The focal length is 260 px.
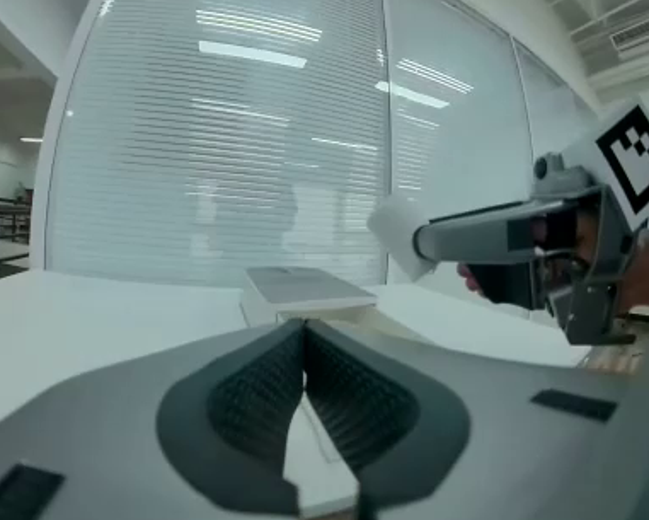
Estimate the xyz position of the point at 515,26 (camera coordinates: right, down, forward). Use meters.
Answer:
(1.312, -1.387, 1.024)

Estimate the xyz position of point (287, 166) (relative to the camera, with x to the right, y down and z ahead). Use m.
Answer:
(-0.107, -0.266, 0.696)

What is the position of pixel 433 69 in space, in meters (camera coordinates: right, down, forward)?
(0.477, -0.753, 0.833)

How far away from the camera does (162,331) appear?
370mm

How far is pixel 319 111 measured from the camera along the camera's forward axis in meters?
0.700

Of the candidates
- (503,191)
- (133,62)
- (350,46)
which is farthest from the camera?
(503,191)

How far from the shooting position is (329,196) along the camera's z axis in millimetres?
761

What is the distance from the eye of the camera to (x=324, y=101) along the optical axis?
70.0 centimetres

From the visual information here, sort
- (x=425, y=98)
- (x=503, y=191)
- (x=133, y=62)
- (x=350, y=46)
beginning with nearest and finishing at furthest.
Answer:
1. (x=133, y=62)
2. (x=350, y=46)
3. (x=425, y=98)
4. (x=503, y=191)

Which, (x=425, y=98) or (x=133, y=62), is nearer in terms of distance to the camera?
(x=133, y=62)

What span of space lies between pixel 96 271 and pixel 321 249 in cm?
63.5

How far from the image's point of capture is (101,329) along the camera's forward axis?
1.060 ft

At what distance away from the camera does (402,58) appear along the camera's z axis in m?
0.774

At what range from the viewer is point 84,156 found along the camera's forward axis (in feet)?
1.554

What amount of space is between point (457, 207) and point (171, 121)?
1.044 meters

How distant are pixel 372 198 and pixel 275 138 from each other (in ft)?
1.195

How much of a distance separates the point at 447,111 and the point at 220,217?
0.953 metres

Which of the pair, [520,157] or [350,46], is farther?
[520,157]

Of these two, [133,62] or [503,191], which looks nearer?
[133,62]

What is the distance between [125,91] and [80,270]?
0.507 metres

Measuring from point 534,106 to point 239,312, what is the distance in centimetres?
183.7

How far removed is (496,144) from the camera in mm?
1020

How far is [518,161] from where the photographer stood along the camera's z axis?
1.102 metres
